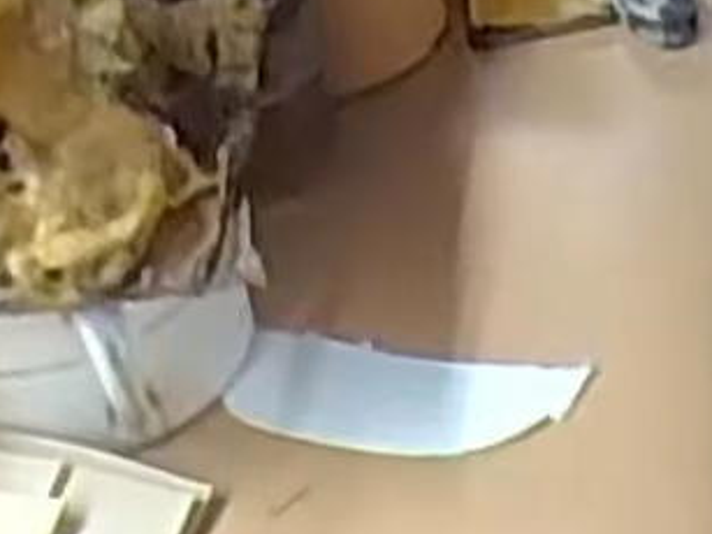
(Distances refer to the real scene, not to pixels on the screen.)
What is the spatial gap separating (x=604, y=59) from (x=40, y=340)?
0.211 metres

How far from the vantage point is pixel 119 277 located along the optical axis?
0.410 m

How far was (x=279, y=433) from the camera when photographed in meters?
0.465

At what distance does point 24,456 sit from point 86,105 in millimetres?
87

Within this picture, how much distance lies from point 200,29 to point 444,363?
0.108 metres

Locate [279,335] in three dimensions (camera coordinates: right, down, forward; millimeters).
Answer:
(-20, 18, 494)

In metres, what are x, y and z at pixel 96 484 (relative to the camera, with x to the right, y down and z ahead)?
(-0.061, 0.051, 0.447)

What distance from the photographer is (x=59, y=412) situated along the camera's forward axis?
462 mm

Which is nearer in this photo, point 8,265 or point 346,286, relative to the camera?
point 8,265

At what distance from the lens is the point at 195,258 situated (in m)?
0.416

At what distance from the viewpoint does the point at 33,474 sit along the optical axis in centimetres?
44.3

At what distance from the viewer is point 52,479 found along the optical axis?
1.452 feet

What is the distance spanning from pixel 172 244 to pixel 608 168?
15.3 cm

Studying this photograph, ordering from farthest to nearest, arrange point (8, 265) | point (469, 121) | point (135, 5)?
point (469, 121)
point (135, 5)
point (8, 265)

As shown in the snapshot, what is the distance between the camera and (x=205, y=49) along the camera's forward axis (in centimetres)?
48.0

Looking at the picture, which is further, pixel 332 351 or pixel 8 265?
pixel 332 351

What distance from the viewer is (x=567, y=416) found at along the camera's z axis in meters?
0.445

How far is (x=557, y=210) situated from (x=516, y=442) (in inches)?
3.83

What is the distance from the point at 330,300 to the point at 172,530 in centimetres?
8.4

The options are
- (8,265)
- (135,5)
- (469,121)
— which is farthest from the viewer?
(469,121)

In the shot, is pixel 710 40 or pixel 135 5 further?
pixel 710 40

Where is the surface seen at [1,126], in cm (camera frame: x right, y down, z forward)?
(-8.1, -3.2, 43.4)

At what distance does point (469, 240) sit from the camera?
1.701 feet
